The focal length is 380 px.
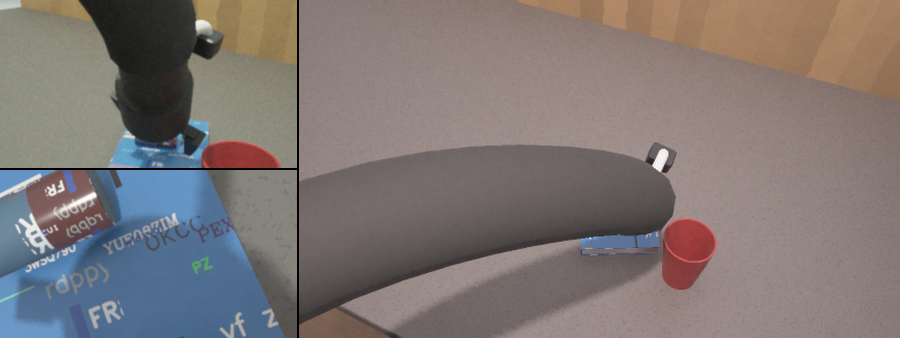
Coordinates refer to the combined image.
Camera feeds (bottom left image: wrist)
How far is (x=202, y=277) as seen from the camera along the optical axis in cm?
17.1

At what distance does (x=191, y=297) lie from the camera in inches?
6.69

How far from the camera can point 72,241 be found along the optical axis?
16.4 cm

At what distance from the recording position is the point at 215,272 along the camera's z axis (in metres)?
0.170

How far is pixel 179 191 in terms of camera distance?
179mm

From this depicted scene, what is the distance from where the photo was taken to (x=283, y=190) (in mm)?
191

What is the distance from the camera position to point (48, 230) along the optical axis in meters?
0.156

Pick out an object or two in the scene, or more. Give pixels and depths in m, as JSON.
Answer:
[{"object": "battery", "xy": [38, 219], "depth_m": 0.154}, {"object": "book", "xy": [113, 291], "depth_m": 0.176}]

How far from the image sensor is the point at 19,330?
181mm
